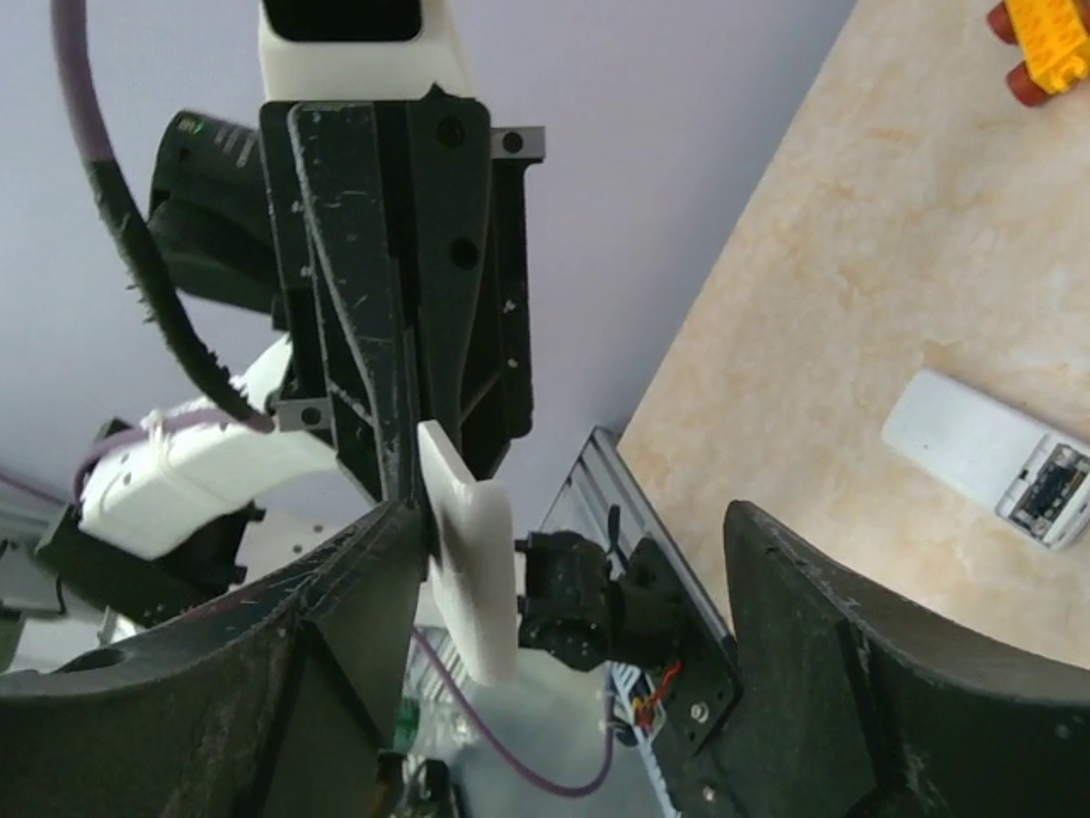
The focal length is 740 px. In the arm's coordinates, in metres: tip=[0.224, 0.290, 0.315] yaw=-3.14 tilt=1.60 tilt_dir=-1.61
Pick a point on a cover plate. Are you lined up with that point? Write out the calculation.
Cover plate: pixel (470, 553)
Going straight down, the gripper lands at: (568, 515)
Gap right in the picture ~ -0.008 m
Gap up in the picture ~ -0.010 m
Picture right, in the arm's axes = (cos(yaw), sin(yaw)) = (cos(-3.14), sin(-3.14)) = (-1.000, -0.002)
Picture up, in the arm's axes = (-sin(yaw), cos(yaw)) = (0.002, -1.000)
Move = gap right * picture right + gap up * picture up = -0.008 * (-1.000, -0.002) + (-0.010) * (0.002, -1.000) = (0.008, 0.010) m
Goal = tip + move = (0.224, 0.290) + (0.008, 0.010) = (0.232, 0.300) m
Length of the move = sqrt(0.008**2 + 0.010**2) = 0.013 m
Lined up (within 0.02 m)? 0.013 < 0.02, so yes
